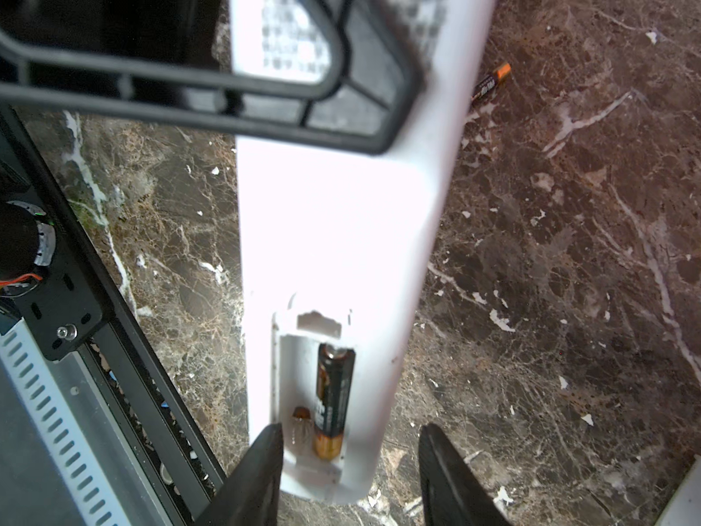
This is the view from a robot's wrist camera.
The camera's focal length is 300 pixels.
If you convert top-origin pixel y to y-up coordinates using y' = height - y, which has the smaller y', the batteries at column 331, row 400 or the remote control at column 331, row 218? The batteries
Looking from the bottom of the picture upward, is the remote control at column 331, row 218 seen later than the batteries at column 331, row 400? Yes
